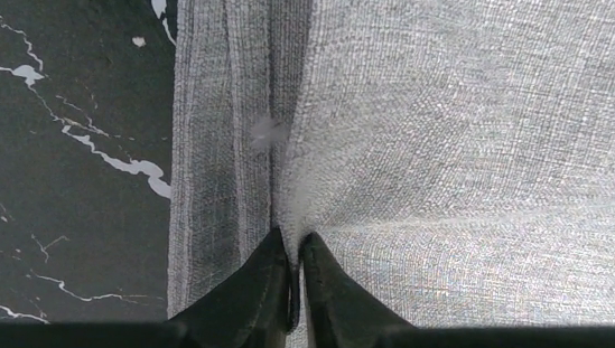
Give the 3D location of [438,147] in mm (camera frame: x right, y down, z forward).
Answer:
(35, -7, 131)

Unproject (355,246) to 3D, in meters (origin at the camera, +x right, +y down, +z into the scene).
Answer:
(0.015, 0.023, 0.151)

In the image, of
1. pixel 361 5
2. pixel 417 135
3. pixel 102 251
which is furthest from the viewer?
pixel 102 251

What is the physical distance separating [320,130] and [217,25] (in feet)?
0.12

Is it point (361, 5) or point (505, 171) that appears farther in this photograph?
point (505, 171)

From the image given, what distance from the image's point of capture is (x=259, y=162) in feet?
0.43

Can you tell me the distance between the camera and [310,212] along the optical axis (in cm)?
14.0

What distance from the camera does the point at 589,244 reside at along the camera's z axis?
15.9cm

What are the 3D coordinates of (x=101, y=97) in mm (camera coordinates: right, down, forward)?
(-51, -19, 119)

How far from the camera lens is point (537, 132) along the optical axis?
13.0 cm

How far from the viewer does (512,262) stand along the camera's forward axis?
160 mm

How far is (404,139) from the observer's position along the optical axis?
12.8 cm

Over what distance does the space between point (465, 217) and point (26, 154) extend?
125 mm

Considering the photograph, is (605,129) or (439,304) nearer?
(605,129)

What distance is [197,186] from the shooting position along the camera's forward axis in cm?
13.3

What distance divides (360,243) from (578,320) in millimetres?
94

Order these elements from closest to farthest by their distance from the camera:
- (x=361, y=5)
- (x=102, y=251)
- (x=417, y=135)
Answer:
(x=361, y=5), (x=417, y=135), (x=102, y=251)

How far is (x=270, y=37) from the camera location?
11.2cm

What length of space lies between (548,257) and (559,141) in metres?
0.05

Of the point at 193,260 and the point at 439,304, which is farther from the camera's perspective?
the point at 439,304

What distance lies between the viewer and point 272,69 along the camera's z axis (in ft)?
0.38

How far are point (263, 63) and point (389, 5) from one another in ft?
0.10
